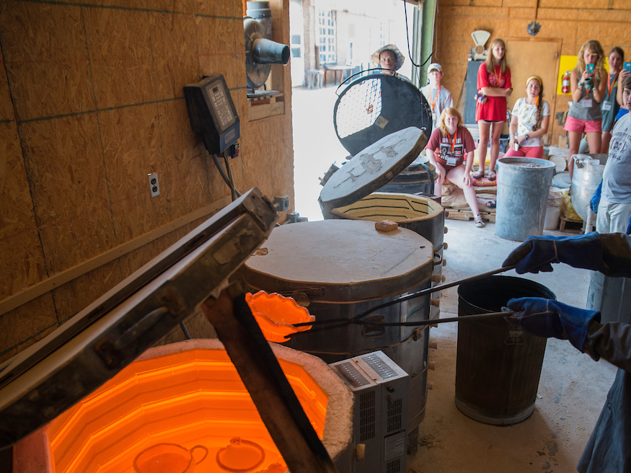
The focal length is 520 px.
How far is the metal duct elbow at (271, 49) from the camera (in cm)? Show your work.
Opposite edges: (252, 51), (290, 51)
Actual size: about 23.6 cm
Size in the image = 290 - 252 = 38 px
Depth = focal length * actual size / size in the image = 520 * 23.6 / 38 = 322.9 cm
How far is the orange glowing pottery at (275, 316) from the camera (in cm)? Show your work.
Opposite edges: (260, 290), (286, 341)
Actual size: about 22.7 cm
Size in the image = sqrt((286 - 260)^2 + (341 - 290)^2) = 57 px
Depth = focal length * actual size / size in the image = 520 * 22.7 / 57 = 207.1 cm
